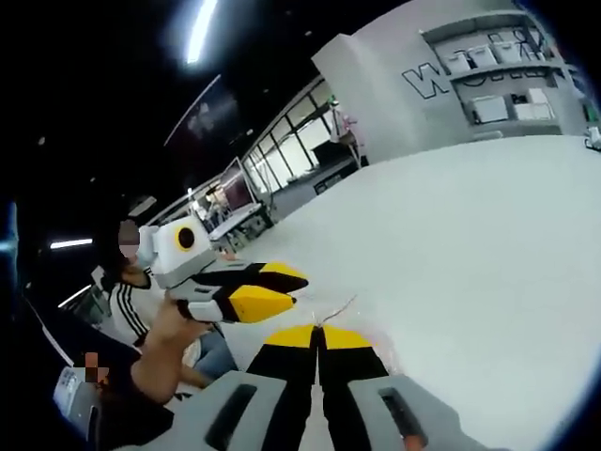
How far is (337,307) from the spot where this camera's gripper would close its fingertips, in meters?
0.149

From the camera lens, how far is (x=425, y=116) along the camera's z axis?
1855 millimetres

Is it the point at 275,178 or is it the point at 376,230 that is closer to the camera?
the point at 376,230

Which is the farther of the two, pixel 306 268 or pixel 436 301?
pixel 306 268

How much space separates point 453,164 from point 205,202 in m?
5.720

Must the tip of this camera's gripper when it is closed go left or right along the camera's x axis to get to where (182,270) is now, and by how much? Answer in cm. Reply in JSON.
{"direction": "left", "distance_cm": 14.6}

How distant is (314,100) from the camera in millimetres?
3411

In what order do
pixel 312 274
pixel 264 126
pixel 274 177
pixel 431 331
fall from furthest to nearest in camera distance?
pixel 274 177
pixel 264 126
pixel 312 274
pixel 431 331

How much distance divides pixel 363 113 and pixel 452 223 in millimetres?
2743

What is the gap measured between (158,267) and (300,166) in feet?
16.036

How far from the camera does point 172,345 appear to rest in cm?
18.1

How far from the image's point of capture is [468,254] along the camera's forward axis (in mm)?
213

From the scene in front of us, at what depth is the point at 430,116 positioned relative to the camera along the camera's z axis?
181.4 cm

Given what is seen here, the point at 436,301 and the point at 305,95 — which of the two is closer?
the point at 436,301

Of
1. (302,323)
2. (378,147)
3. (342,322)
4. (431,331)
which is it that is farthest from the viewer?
(378,147)

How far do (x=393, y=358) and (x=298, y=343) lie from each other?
0.132 metres

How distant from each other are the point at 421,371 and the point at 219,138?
3.289 ft

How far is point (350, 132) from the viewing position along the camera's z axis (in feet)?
8.256

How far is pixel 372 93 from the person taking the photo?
212.2 cm

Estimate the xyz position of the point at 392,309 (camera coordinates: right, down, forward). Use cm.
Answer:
(9.7, 9.1, 21.4)

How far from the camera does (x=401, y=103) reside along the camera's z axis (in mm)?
1966

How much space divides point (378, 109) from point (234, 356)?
2.921 m

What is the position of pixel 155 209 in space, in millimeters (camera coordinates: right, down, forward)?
(-4407, -702, 4242)

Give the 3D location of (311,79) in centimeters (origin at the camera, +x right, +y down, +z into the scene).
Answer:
(-2.4, -313.0, 311.4)

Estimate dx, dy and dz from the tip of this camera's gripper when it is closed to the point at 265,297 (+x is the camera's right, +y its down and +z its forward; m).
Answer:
(-0.049, -0.005, 0.022)

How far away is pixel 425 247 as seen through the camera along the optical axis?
0.917 feet

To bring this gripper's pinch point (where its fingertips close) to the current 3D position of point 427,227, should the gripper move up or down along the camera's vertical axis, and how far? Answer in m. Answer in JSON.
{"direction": "up", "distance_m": 0.067}
